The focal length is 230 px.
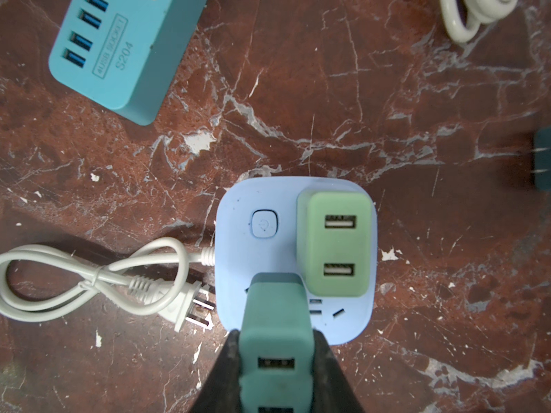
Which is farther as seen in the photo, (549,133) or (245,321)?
(549,133)

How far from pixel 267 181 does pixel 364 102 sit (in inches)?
3.55

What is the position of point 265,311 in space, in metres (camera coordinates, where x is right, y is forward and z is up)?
(-0.004, 0.088, -0.037)

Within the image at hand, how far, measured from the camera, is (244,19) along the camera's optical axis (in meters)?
0.159

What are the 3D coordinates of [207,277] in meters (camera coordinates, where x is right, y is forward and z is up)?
(-0.050, 0.171, -0.049)

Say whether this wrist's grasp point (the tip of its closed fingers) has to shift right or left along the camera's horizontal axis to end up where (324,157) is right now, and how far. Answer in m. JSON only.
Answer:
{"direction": "right", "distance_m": 0.037}

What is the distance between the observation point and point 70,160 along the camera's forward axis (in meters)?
0.164

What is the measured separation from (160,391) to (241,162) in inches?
6.87

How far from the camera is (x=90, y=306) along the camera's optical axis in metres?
0.171

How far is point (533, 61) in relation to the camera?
165mm

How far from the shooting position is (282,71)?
162mm

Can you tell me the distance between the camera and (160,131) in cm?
16.3

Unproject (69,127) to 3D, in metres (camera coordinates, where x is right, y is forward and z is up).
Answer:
(-0.145, 0.162, 0.052)

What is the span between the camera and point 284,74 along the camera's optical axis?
162 mm

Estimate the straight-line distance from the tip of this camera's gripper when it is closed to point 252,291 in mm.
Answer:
20

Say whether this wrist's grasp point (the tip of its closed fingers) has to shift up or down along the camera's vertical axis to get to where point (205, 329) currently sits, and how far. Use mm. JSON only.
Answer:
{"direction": "down", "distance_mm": 35}

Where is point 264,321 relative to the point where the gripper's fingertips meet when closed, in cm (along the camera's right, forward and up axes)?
(-0.2, -1.1, 1.2)

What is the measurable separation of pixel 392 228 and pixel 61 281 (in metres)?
0.246

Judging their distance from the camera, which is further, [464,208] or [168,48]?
[464,208]

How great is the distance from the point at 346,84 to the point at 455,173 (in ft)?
0.323

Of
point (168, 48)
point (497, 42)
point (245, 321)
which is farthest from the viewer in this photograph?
point (497, 42)

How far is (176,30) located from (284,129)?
8.7 cm

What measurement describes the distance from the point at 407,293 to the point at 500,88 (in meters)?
0.151

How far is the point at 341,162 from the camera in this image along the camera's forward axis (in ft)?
0.549

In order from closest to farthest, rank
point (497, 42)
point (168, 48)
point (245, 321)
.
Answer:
point (245, 321)
point (168, 48)
point (497, 42)

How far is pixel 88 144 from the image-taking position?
16.3cm

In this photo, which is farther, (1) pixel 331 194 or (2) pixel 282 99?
(2) pixel 282 99
